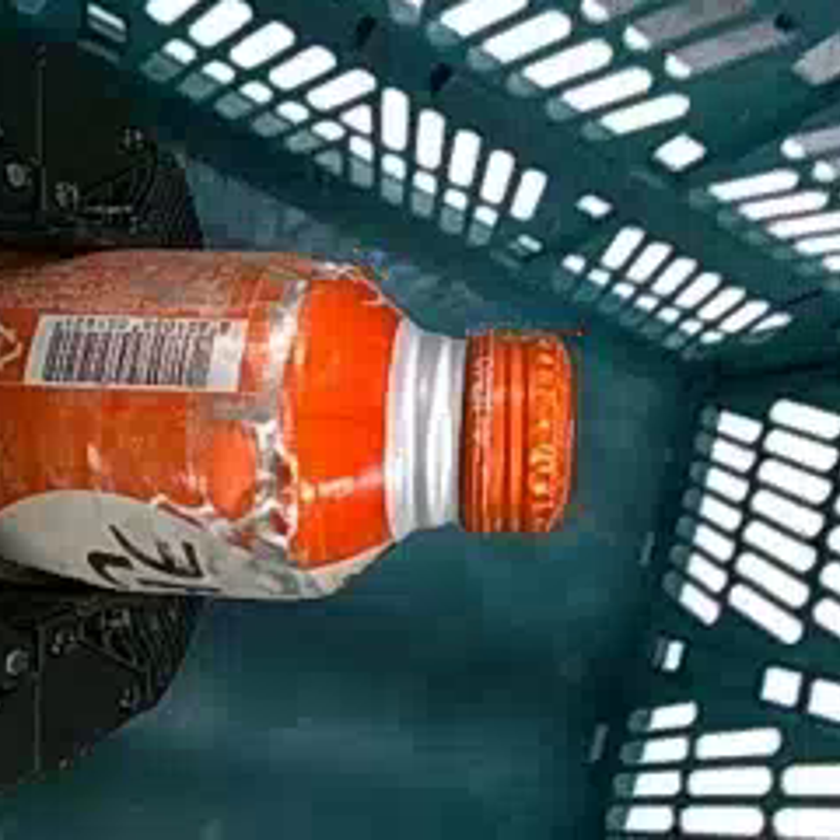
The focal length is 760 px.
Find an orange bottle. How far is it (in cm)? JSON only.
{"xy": [152, 421], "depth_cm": 12.9}
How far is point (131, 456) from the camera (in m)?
0.129
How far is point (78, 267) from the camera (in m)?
0.147
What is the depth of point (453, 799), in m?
0.314
